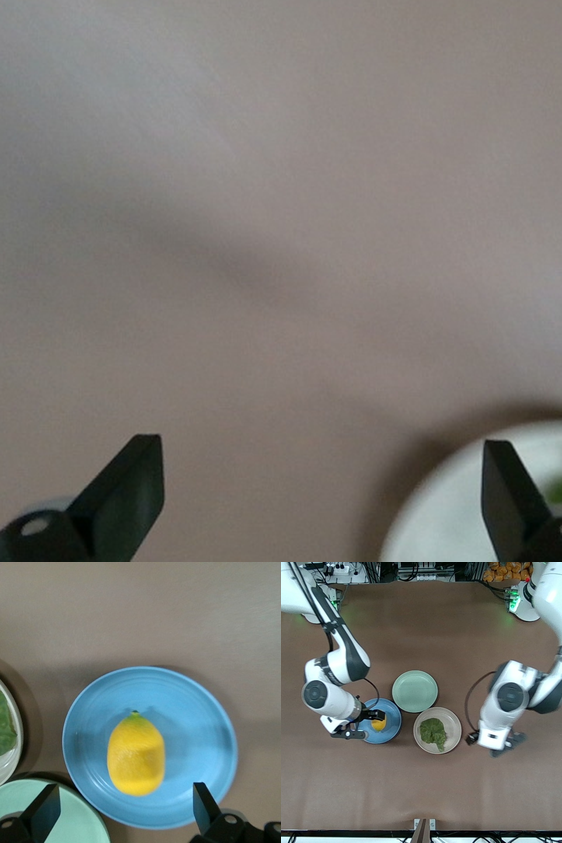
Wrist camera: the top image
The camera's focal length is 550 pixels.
(1) The beige plate at pixel (442, 540), relative to the gripper: left side or right side?
Solution: My answer: right.
(2) How far forward is the beige plate at pixel (442, 540), measured from the fingertips along where the gripper points?
Solution: Approx. 12.5 centimeters.
